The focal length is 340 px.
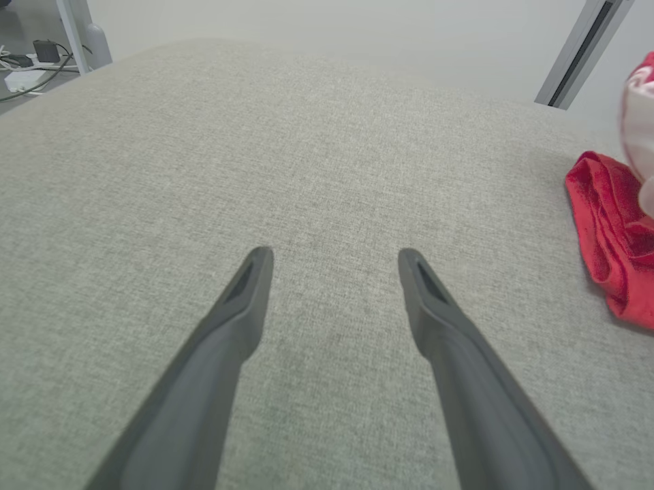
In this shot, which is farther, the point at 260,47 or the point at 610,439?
the point at 260,47

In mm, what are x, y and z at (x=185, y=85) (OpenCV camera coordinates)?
(-122, -139, 290)

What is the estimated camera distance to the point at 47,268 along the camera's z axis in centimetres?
15.5

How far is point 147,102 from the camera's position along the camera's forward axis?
262mm

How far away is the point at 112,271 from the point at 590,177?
28.9 centimetres

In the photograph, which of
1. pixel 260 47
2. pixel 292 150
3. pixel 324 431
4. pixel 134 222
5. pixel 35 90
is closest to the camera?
pixel 324 431

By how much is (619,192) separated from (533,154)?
0.241ft

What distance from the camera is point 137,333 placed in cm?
13.8

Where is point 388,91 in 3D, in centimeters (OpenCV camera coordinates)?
(6.2, -15.3, 32.4)

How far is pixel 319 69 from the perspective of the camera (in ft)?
1.15

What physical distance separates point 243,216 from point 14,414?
117 mm

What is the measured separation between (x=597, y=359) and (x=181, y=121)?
0.28 meters

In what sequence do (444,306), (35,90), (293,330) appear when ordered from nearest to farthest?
(444,306)
(293,330)
(35,90)

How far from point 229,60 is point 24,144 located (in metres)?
0.20

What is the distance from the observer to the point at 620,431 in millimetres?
123

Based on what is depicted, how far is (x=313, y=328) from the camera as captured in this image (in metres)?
0.14

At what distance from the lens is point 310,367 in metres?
0.13

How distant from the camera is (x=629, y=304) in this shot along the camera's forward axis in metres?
0.15

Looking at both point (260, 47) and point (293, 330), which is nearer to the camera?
point (293, 330)

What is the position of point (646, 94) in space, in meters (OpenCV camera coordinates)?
(0.168, -0.080, 0.157)

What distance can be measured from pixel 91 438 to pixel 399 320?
119 mm

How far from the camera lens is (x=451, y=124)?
0.28 meters

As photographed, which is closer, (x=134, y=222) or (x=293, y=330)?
(x=293, y=330)
